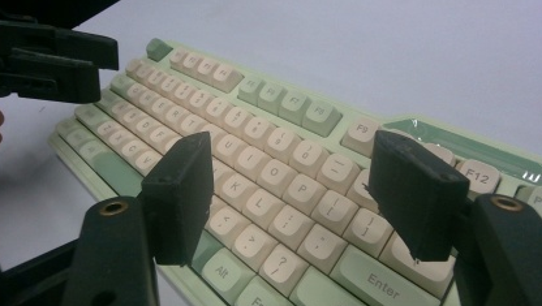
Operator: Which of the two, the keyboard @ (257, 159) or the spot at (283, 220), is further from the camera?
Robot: keyboard @ (257, 159)
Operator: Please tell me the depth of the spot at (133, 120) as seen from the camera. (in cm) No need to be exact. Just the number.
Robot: 21
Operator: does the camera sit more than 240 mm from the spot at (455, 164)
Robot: no
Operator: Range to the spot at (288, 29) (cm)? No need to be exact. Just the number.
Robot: 30
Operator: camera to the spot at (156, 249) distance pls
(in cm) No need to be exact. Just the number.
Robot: 7
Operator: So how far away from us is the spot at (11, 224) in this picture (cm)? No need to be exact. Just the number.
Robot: 22
